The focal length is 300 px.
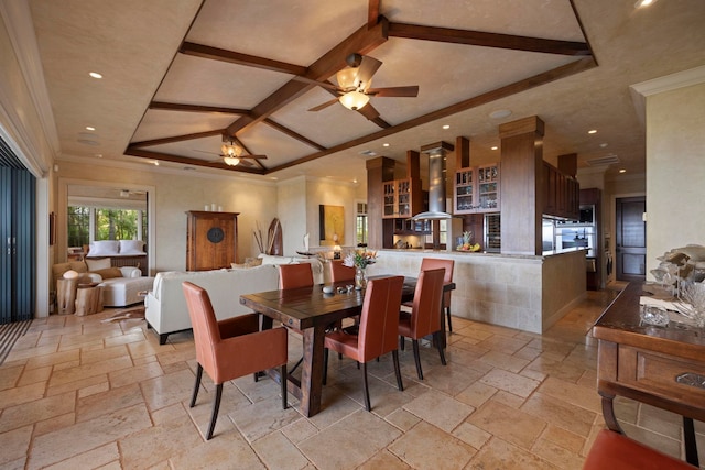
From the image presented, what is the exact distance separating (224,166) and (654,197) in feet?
24.9

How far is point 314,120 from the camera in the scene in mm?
4742

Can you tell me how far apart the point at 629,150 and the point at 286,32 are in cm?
618

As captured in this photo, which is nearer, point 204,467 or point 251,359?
point 204,467

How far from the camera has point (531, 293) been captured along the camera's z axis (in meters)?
3.99

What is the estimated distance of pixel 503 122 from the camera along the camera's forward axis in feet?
13.9

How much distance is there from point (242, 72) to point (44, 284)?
180 inches

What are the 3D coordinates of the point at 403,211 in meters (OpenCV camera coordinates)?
(0.98, -0.44, 5.79)

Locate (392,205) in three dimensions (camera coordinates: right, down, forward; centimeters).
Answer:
(80, -59, 600)

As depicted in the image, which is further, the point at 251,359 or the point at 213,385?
the point at 213,385

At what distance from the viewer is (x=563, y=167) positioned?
5.92m

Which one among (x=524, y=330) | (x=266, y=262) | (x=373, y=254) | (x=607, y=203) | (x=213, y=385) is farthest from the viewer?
(x=607, y=203)

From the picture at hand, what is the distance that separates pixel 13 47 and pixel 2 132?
78 centimetres

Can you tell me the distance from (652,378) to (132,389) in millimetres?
3374

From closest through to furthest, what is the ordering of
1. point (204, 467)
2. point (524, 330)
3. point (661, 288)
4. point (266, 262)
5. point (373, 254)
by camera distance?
point (204, 467) < point (661, 288) < point (373, 254) < point (524, 330) < point (266, 262)

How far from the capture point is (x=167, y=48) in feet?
8.29

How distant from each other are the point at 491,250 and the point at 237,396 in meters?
6.31

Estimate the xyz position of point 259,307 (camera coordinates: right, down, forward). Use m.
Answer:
(-0.76, 0.60, 2.48)

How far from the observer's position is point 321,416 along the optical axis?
7.13 ft

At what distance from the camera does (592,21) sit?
87.9 inches

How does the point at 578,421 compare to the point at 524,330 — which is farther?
the point at 524,330

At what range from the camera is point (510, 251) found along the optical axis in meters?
4.24

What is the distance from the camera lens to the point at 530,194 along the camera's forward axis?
408cm
